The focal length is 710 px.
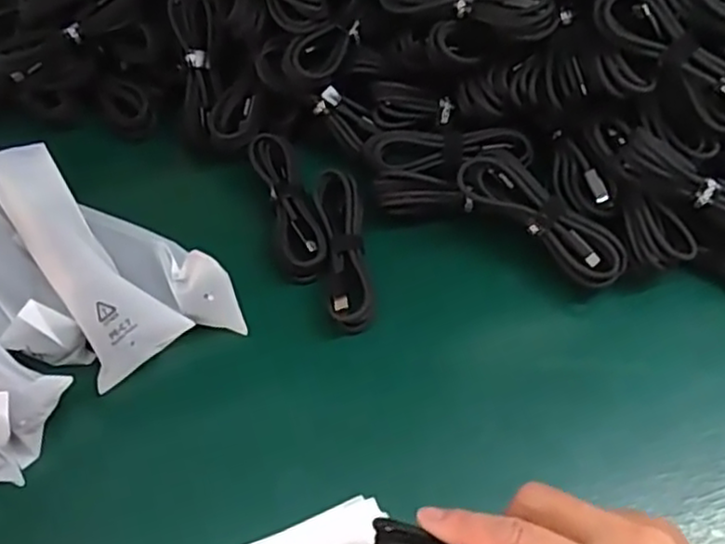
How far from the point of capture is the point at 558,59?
0.462 metres

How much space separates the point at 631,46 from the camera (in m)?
0.432

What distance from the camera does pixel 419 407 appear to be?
1.404ft

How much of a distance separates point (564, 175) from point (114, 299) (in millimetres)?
285

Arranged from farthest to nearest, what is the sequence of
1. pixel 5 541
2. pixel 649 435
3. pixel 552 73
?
pixel 552 73 > pixel 649 435 > pixel 5 541

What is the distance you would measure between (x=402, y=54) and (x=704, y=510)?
12.60 inches

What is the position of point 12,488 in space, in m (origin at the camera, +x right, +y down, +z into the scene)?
(-0.192, 0.119, 0.372)

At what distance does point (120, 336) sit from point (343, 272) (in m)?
0.138

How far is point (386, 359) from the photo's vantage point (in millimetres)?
439

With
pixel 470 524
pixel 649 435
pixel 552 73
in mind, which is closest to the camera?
pixel 470 524

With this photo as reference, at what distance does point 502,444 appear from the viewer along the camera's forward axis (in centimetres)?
40.6

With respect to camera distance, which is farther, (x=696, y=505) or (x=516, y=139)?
(x=516, y=139)

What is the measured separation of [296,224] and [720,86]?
258mm

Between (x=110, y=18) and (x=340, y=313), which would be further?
(x=110, y=18)

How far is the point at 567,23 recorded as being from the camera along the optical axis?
465 millimetres

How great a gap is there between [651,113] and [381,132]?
0.166 metres

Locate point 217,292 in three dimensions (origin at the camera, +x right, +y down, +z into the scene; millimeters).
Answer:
(-85, 12, 408)

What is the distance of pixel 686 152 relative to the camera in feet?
1.463

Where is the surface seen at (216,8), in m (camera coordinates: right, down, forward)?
(-0.101, -0.182, 0.482)

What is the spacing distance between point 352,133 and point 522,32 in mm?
123

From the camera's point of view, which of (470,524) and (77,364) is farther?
(77,364)

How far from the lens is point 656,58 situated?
433 millimetres

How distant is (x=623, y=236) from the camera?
444mm
